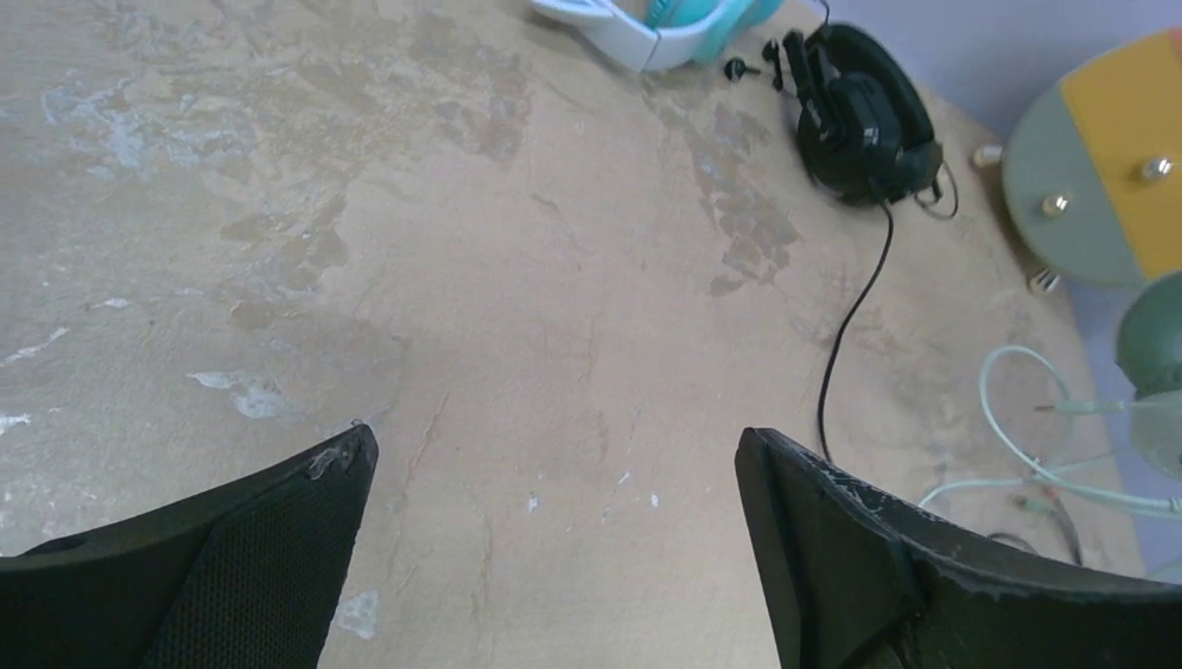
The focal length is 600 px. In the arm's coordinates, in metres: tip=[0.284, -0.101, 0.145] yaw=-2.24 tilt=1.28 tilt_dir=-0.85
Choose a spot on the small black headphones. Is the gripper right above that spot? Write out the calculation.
Small black headphones: pixel (871, 152)
Going straight down, the gripper lands at: (414, 503)
Error right in the image ≈ 0.281 m
Error up in the image ≈ 0.263 m
Image right, in the arm's axes = (cos(yaw), sin(yaw)) = (cos(-2.24), sin(-2.24)) = (-0.620, -0.784)
Image up, in the arm's axes = (-sin(yaw), cos(yaw)) = (0.784, -0.620)
Move = error right × image right + error up × image up = 0.281 × (-0.620, -0.784) + 0.263 × (0.784, -0.620) = (0.032, -0.383) m
New position = tip + move = (0.284, -0.101) + (0.032, -0.383) = (0.316, -0.484) m
Distance to move = √(0.032² + (-0.383)²) = 0.384 m
Lined up (within 0.02 m)? 0.384 ≥ 0.02, so no
